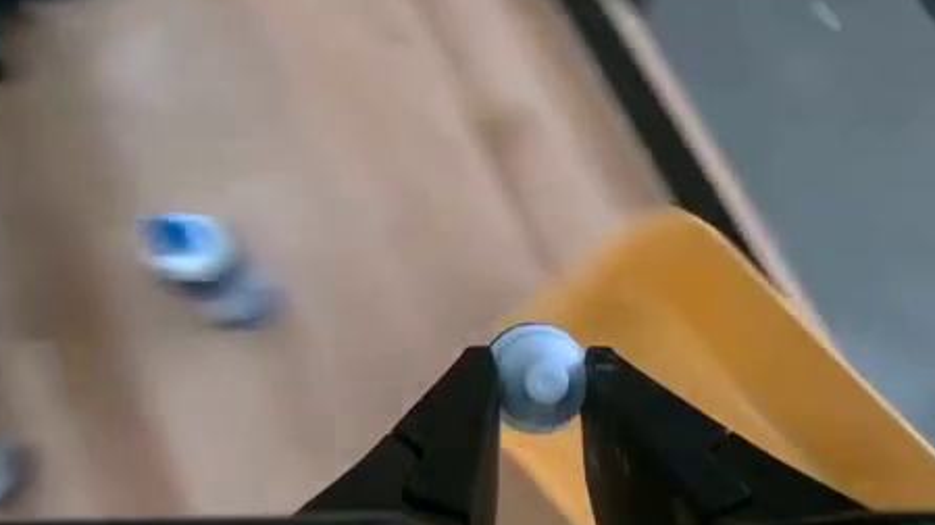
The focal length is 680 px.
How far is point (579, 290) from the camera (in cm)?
34.8
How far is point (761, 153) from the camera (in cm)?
139.0
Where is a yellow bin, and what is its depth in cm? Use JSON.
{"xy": [669, 301], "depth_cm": 37.8}
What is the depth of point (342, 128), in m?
0.42
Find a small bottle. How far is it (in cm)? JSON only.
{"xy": [192, 255], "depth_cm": 28.4}
